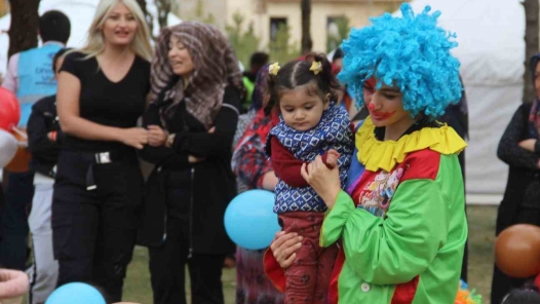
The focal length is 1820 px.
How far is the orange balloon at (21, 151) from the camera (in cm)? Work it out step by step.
Opposite edges: (24, 129), (16, 173)
Real span: about 33.4 cm
Apparent span = sqrt((24 - 16)^2 + (173 - 129)^2) = 45 px
Depth = focal length * real span / apparent span = 1820 * 33.4 / 45 = 1350.8 cm
